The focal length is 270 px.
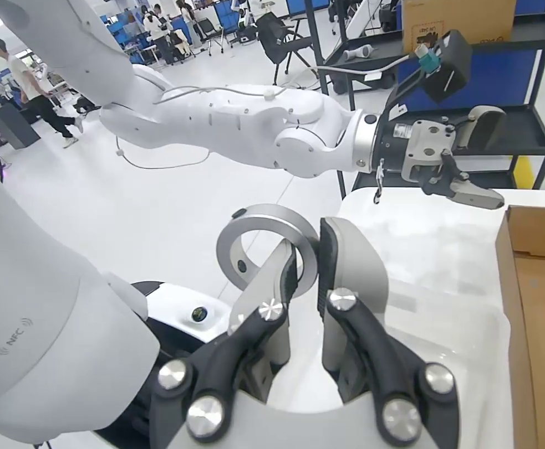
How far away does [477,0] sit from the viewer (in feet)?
2.122

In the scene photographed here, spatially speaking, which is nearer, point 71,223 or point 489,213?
point 489,213

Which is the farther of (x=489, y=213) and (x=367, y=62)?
(x=367, y=62)

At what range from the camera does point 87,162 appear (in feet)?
9.997

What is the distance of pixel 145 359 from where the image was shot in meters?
0.418

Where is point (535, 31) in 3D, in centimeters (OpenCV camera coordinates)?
(76.7, -57.2, 67.2)

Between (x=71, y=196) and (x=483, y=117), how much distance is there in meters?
3.134

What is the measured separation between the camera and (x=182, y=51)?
4.932 m

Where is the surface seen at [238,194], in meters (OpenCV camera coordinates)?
(-0.227, -0.218, 1.937)

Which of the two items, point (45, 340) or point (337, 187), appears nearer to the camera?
point (45, 340)

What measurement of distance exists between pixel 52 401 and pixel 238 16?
6.118m

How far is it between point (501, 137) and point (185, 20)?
224.48 inches

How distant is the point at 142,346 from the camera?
41.4cm

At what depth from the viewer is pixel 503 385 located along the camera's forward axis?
0.783 feet

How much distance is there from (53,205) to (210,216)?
1.788 m

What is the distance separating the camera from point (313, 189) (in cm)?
175.0

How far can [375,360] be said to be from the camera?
0.066 m
